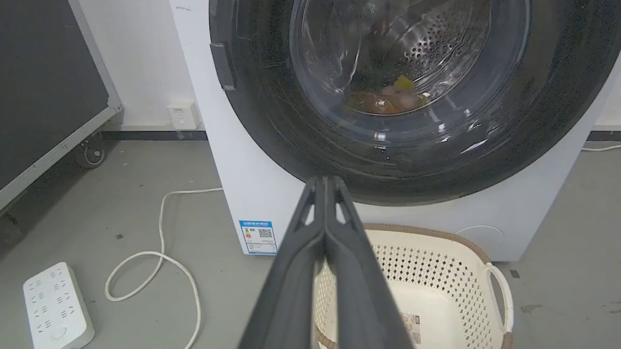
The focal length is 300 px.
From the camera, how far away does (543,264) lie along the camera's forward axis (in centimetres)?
64.1

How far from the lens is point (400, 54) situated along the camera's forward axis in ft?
1.413

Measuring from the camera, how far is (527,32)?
0.342 meters

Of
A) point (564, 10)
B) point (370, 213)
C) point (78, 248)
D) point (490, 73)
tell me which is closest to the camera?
point (564, 10)

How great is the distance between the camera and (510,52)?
0.369m

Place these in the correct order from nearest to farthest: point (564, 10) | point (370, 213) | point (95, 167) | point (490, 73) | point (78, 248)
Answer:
point (564, 10)
point (490, 73)
point (370, 213)
point (78, 248)
point (95, 167)

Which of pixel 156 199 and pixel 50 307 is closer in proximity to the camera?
pixel 50 307

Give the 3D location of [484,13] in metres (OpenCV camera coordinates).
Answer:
(0.230, -0.214, 0.370)

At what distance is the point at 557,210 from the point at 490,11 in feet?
2.158

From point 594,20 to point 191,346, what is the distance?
791 millimetres

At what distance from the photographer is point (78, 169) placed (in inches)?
44.11

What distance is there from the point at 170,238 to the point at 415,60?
28.72 inches

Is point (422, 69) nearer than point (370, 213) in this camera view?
Yes

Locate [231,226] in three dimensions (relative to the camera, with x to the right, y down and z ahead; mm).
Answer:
(-209, 140, 817)

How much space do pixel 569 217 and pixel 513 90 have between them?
0.597 m

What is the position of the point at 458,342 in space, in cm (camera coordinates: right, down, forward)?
(26.6, 30.4, 52.3)

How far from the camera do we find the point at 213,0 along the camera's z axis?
35.6 centimetres

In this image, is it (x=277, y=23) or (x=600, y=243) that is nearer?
(x=277, y=23)

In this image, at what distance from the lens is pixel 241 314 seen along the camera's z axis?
0.621 metres

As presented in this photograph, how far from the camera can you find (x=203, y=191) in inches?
37.37

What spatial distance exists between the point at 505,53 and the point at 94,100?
46.86 inches

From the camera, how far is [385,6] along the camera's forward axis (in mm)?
392

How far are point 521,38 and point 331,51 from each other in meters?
0.249
